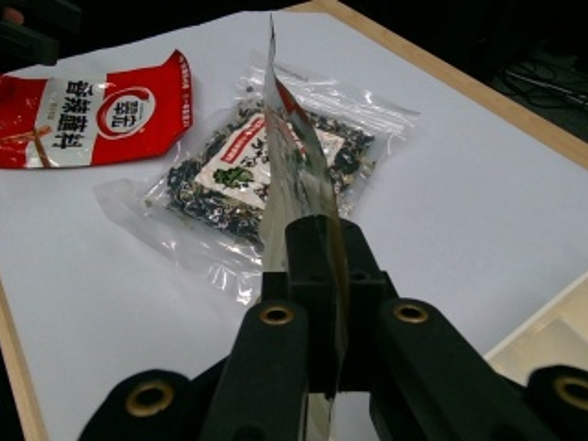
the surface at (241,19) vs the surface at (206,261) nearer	the surface at (206,261)
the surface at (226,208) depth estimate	33 cm
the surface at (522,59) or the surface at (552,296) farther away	the surface at (522,59)
